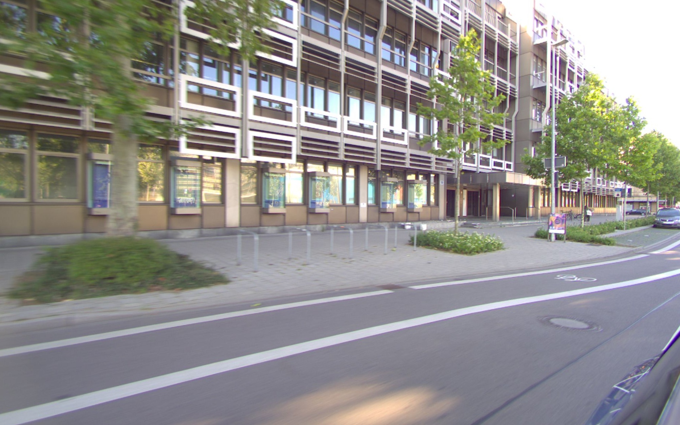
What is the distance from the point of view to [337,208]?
18283 mm

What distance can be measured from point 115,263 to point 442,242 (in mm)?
10238

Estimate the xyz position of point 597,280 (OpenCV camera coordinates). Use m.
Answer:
(5.60, 1.42, 7.93)

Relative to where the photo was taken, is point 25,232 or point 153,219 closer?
point 25,232

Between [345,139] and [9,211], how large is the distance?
12416 mm

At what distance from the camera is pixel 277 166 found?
16338mm

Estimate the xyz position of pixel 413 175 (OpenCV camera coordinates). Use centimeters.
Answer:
(496, -241, 2447)

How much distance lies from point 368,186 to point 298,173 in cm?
440

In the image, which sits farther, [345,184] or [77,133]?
[345,184]

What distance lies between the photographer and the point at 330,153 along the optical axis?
17.9 m

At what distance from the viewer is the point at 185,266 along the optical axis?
7.19 metres

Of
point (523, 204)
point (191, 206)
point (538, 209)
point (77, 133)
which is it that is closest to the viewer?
point (77, 133)

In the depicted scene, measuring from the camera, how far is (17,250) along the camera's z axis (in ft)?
31.7

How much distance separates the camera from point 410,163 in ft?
72.3

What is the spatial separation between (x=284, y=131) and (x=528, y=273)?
10.3 metres

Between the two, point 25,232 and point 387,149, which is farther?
point 387,149

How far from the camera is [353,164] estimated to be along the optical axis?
19.7m

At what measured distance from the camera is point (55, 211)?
35.8ft

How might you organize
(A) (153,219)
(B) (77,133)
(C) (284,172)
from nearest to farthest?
1. (B) (77,133)
2. (A) (153,219)
3. (C) (284,172)

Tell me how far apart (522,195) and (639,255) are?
76.7 ft

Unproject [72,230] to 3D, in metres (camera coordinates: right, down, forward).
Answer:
(-8.37, 0.53, 11.18)

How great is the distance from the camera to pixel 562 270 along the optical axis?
933 centimetres

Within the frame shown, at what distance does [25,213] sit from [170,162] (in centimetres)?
432
